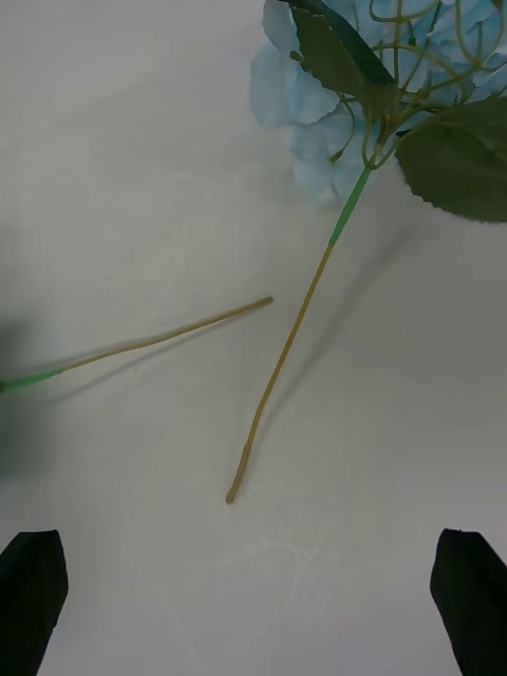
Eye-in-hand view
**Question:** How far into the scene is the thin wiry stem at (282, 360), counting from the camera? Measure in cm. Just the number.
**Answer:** 25.2

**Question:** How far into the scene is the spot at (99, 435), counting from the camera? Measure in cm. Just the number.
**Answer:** 26.8

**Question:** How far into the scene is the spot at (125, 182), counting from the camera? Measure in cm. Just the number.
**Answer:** 28.5

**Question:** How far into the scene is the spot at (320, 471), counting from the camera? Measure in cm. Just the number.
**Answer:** 24.1

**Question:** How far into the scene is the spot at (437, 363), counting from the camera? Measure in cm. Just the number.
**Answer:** 23.5

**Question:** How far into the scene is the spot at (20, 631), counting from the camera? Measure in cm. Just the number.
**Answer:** 8.4

